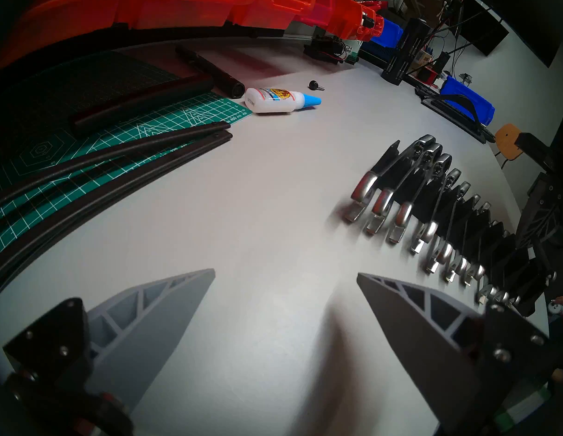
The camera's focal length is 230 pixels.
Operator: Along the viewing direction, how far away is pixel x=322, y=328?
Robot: ~4.6 inches
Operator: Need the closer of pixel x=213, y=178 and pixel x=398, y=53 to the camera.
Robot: pixel x=213, y=178
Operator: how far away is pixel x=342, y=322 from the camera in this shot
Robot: ~4.8 inches
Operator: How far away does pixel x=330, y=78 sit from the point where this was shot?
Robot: ~17.4 inches
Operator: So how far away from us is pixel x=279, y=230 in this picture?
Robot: ~6.0 inches
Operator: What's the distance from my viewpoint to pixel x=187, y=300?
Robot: ~3.6 inches
